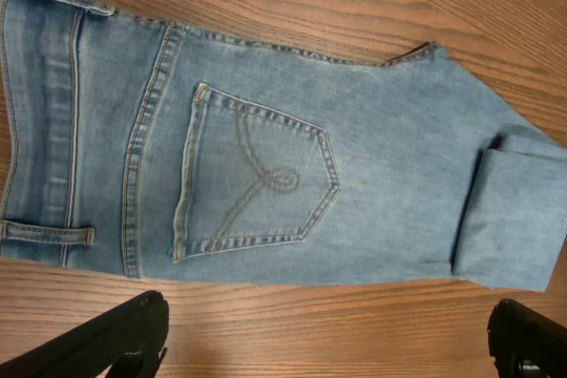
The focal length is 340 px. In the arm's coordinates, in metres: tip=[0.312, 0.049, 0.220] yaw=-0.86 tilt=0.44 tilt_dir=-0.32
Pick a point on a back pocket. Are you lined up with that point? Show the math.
Back pocket: pixel (260, 179)
Where the gripper would land: (233, 171)
Offset right in the image ≈ 0.023 m
Offset up in the image ≈ -0.008 m
Image right, in the arm's axes = (cos(yaw), sin(yaw)) = (cos(-0.86), sin(-0.86)) = (0.652, -0.758)
Image up, in the arm's axes = (-sin(yaw), cos(yaw)) = (0.758, 0.652)
Move = offset right * image right + offset up * image up = 0.023 * (0.652, -0.758) + (-0.008) * (0.758, 0.652) = (0.009, -0.023) m
New position = tip + move = (0.312, 0.049) + (0.009, -0.023) = (0.321, 0.026) m
Length of the move = sqrt(0.009^2 + (-0.023)^2) = 0.025 m
Lined up (within 0.02 m)? 0.025 >= 0.02, so no
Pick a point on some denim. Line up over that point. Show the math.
Denim: pixel (232, 159)
Where the gripper would land: (233, 171)
Offset right in the image ≈ -0.001 m
Offset up in the image ≈ 0.010 m
Image right, in the arm's axes = (cos(yaw), sin(yaw)) = (cos(-0.86), sin(-0.86)) = (0.652, -0.758)
Image up, in the arm's axes = (-sin(yaw), cos(yaw)) = (0.758, 0.652)
Move = offset right * image right + offset up * image up = -0.001 * (0.652, -0.758) + 0.010 * (0.758, 0.652) = (0.007, 0.007) m
New position = tip + move = (0.312, 0.049) + (0.007, 0.007) = (0.319, 0.056) m
Length of the move = sqrt(0.007^2 + 0.007^2) = 0.010 m
Lined up already (within 0.02 m)? 0.010 < 0.02, so yes
